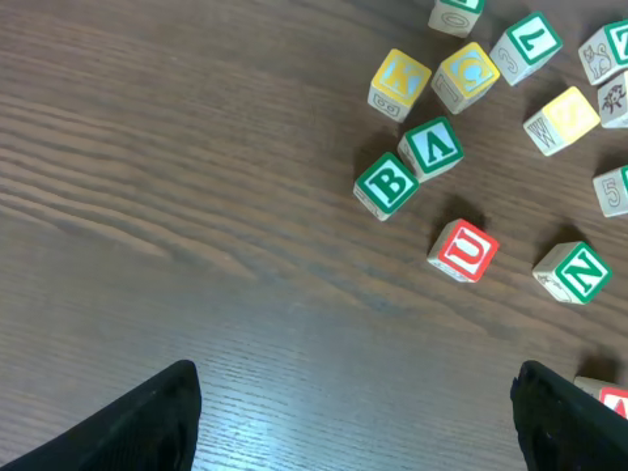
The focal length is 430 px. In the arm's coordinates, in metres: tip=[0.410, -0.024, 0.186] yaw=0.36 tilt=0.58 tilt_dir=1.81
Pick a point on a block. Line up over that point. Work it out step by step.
Block: at (398, 84)
Going straight down, the gripper lands at: (329, 320)
Gap right in the image ≈ 0.042 m
Gap up in the image ≈ 0.152 m
Image right, in the arm's axes = (cos(yaw), sin(yaw)) = (cos(0.36), sin(0.36)) = (0.936, 0.352)
Image up, in the arm's axes = (-sin(yaw), cos(yaw)) = (-0.352, 0.936)
Move = gap right × image right + gap up × image up = 0.042 × (0.936, 0.352) + 0.152 × (-0.352, 0.936) = (-0.014, 0.157) m
Target = tip + move = (0.410, -0.024) + (-0.014, 0.157) = (0.396, 0.133) m
Length of the move = √((-0.014)² + 0.157²) = 0.158 m
Already lined up (within 0.02 m)? 0.158 ≥ 0.02, so no
